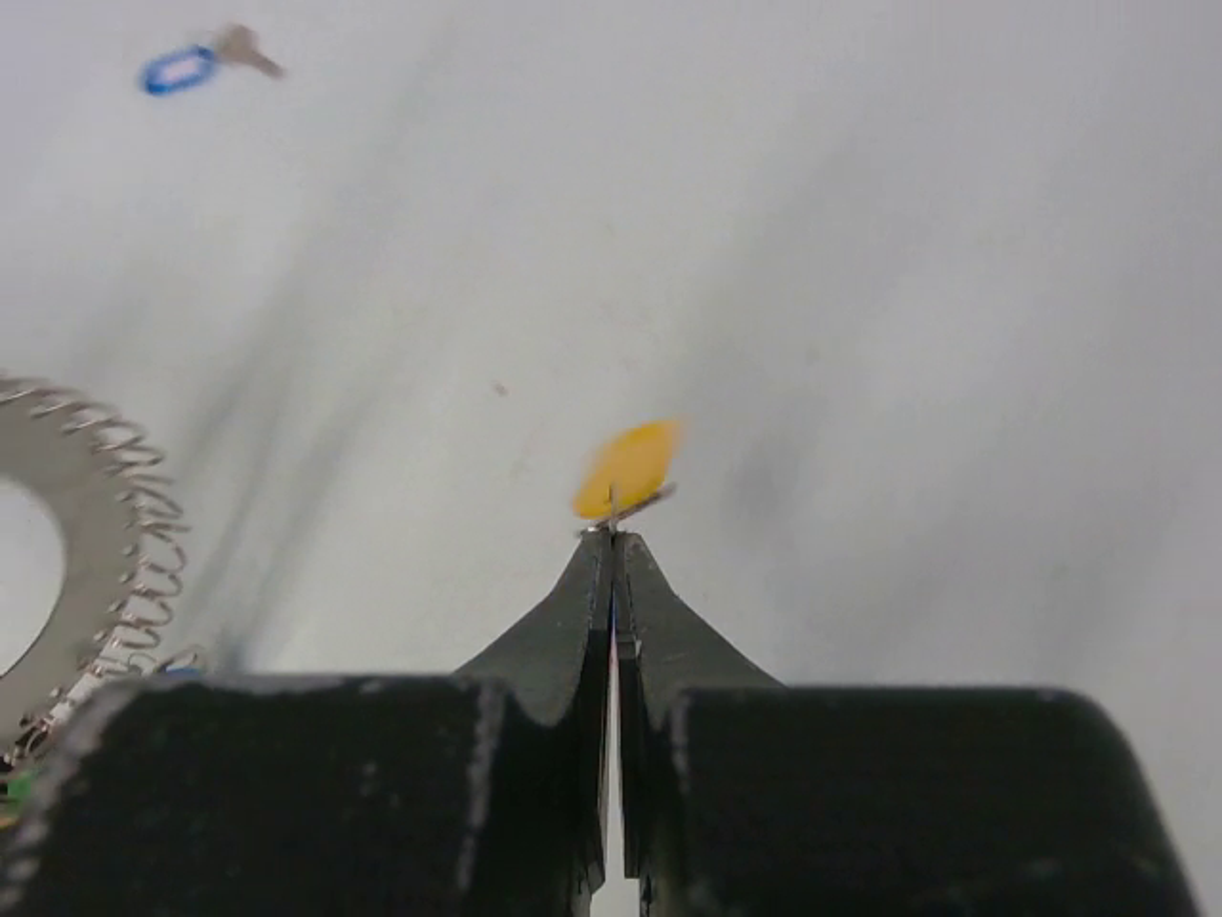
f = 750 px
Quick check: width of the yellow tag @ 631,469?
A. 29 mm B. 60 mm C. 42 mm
A
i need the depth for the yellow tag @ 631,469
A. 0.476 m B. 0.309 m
B
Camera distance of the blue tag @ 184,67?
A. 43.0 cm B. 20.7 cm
A
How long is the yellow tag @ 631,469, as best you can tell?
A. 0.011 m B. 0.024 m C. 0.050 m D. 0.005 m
C
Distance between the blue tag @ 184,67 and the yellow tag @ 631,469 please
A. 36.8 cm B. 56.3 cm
A
